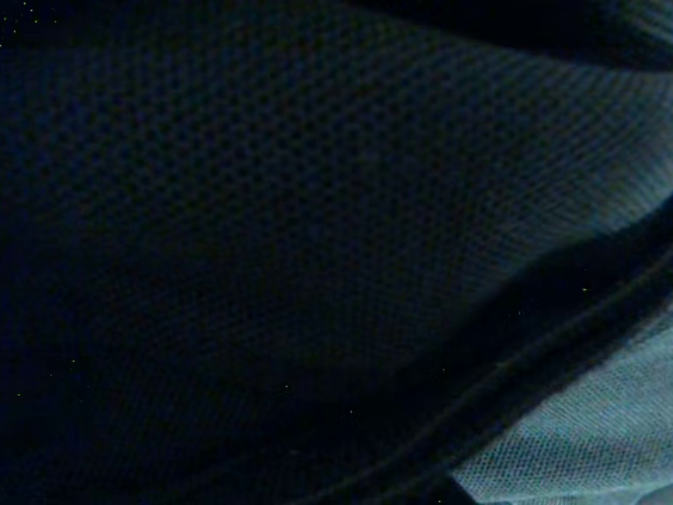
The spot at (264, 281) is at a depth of 7 cm.
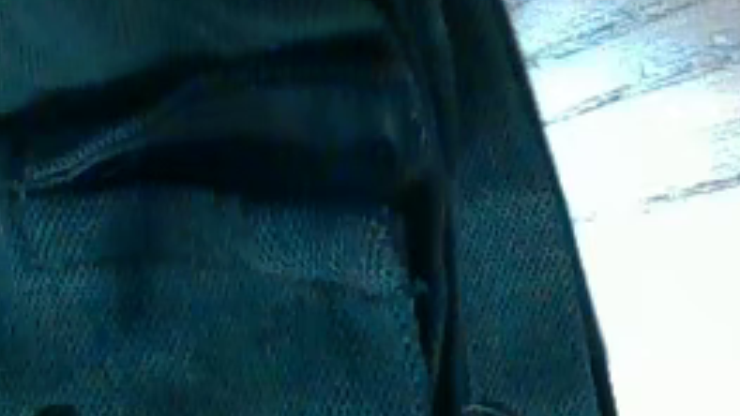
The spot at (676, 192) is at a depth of 12 cm.
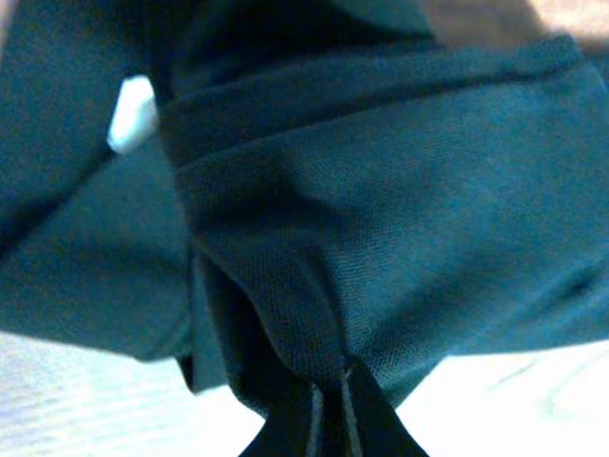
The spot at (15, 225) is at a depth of 16 cm.
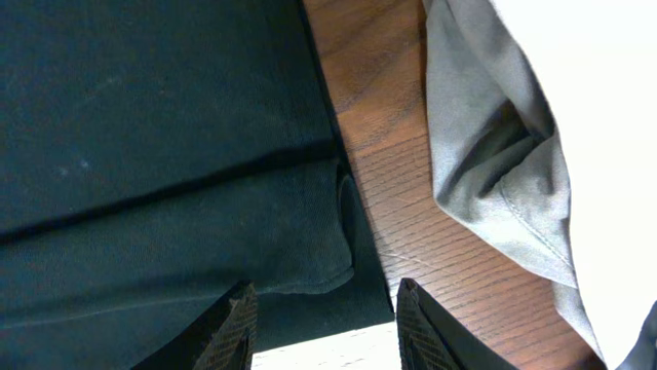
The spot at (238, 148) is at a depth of 16 cm.
